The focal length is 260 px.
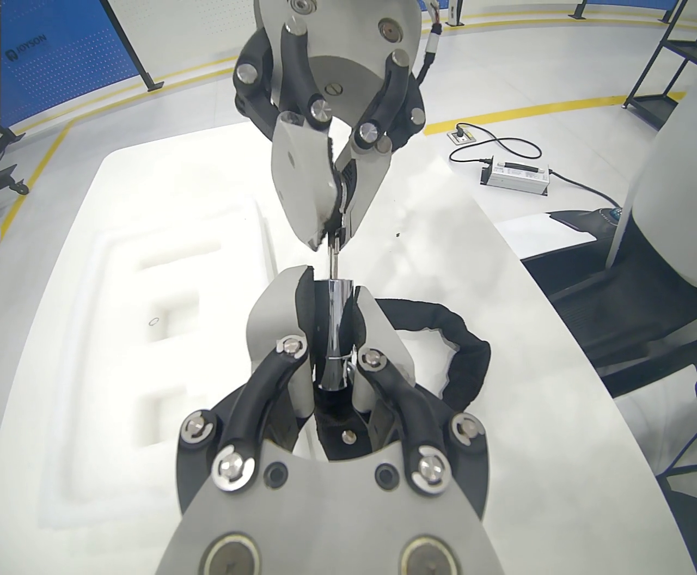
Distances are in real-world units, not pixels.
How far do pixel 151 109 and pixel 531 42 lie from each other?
3.22 m

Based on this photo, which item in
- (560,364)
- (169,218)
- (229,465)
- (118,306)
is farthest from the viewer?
(169,218)

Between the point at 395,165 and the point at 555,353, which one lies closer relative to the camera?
the point at 555,353

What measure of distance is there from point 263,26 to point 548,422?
0.32 m

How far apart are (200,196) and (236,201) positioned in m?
0.12

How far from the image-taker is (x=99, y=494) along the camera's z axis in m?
0.17

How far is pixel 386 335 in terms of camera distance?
0.335 feet

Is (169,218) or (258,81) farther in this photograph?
(169,218)

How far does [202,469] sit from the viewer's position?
6.4 centimetres

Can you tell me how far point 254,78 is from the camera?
9.5cm

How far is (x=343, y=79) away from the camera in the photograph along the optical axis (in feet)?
0.36

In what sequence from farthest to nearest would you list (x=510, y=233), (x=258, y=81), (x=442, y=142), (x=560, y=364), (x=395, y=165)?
(x=442, y=142), (x=510, y=233), (x=395, y=165), (x=560, y=364), (x=258, y=81)

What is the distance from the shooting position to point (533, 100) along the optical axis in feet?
5.00

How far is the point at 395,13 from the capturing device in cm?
10.5

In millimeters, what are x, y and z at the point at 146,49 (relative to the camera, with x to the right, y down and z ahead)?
(-1602, -2073, 2022)

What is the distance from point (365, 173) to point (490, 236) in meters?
0.27

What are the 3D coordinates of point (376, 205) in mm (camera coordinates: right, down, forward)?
(60, -121, 363)

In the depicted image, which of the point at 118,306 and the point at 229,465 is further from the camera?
the point at 118,306

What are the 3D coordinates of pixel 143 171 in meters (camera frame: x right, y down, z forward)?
(-0.334, -0.212, 0.441)

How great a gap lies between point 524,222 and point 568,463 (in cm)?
62.5

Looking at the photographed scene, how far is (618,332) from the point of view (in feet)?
1.59

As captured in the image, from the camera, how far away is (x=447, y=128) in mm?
1457

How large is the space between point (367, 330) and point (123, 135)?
2649mm
